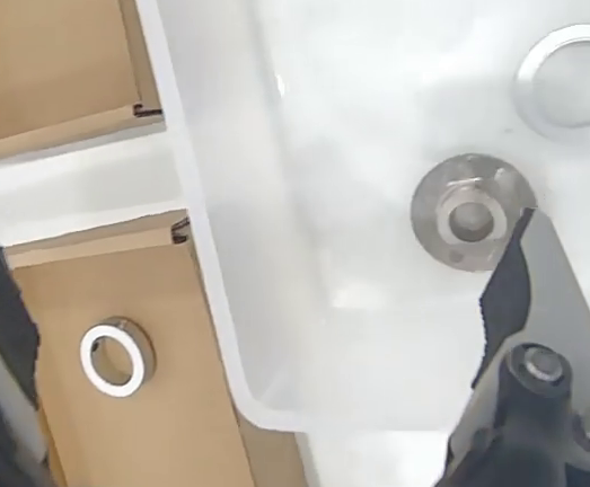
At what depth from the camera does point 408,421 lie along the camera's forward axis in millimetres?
209

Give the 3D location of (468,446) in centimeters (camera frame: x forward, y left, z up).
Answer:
(8.2, -2.4, -2.9)

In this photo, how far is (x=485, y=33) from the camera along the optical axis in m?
0.244

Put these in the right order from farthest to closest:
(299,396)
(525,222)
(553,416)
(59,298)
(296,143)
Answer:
1. (59,298)
2. (296,143)
3. (299,396)
4. (525,222)
5. (553,416)

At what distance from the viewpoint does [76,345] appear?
0.377 meters

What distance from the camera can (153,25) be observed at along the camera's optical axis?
19.6 centimetres

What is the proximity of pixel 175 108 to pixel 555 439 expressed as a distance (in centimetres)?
16.7

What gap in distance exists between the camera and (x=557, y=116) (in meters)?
0.245

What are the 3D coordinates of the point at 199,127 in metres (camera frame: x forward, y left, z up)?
(0.210, 0.038, 0.046)

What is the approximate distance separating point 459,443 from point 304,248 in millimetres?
220

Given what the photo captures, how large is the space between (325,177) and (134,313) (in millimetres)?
158

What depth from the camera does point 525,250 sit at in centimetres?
11.1

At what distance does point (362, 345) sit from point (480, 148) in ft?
0.384

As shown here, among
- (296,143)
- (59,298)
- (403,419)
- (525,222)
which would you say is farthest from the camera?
(59,298)

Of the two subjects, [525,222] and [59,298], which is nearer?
[525,222]

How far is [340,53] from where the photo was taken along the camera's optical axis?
0.878 feet

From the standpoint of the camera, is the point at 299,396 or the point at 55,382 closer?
the point at 299,396

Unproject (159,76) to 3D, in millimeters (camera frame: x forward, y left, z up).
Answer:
(201, 52, 65)

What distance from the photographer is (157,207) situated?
327mm

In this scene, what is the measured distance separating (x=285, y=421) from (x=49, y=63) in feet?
0.856

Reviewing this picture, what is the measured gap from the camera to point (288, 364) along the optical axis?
253 mm

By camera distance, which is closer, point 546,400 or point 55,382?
point 546,400

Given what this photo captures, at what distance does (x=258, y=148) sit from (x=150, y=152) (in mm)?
72
